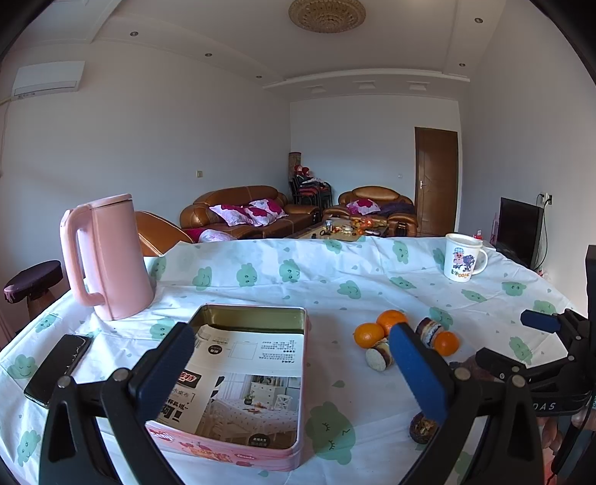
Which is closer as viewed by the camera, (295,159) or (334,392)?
(334,392)

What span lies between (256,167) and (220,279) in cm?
366.5

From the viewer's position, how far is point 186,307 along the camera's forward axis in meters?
0.353

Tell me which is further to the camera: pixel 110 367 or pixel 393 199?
pixel 393 199

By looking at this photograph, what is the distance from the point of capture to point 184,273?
18.35 inches

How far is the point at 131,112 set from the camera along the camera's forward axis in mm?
1749

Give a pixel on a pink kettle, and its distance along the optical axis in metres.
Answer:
(106, 256), 0.297 metres

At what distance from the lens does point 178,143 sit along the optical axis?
7.959ft

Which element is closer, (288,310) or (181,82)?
(288,310)

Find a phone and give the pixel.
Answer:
(57, 369)

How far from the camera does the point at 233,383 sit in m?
0.218

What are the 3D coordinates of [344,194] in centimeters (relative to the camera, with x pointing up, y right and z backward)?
(89.2, 85.2, -422.1)

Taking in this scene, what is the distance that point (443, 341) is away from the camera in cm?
23.9

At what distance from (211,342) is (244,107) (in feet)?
13.036

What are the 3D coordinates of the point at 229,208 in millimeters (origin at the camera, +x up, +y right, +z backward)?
(398, -792, -2618)

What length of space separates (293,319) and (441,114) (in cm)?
486.3

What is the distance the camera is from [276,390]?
211mm

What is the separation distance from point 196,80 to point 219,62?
0.519 meters

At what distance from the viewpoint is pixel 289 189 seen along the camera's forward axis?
4.743m
